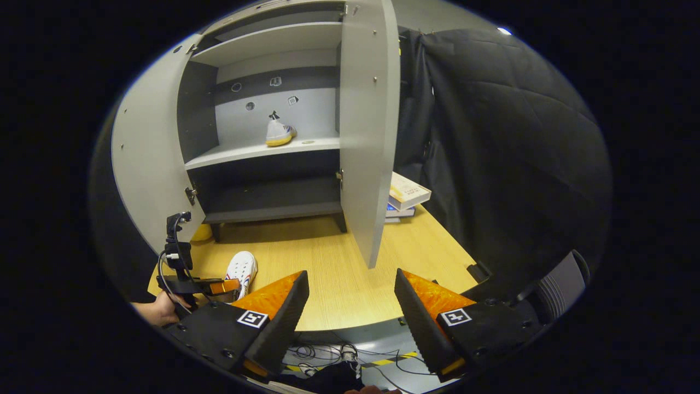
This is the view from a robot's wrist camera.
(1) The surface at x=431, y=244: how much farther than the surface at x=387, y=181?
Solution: The difference in camera distance, the surface at x=431, y=244 minus the surface at x=387, y=181, is 31.3 cm.
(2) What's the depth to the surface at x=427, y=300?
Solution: The surface at x=427, y=300 has a depth from the camera of 8.7 cm.
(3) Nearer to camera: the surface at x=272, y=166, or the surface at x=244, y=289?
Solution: For the surface at x=272, y=166 versus the surface at x=244, y=289, closer to the camera is the surface at x=244, y=289.
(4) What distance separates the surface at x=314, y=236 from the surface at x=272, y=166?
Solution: The distance of the surface at x=314, y=236 from the surface at x=272, y=166 is about 36.8 cm.
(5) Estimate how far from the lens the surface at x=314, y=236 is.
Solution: Measured from the camera, the surface at x=314, y=236 is 55.0 cm away.
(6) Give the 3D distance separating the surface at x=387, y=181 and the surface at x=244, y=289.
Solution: A string stretched from the surface at x=387, y=181 to the surface at x=244, y=289 would measure 40.2 cm.
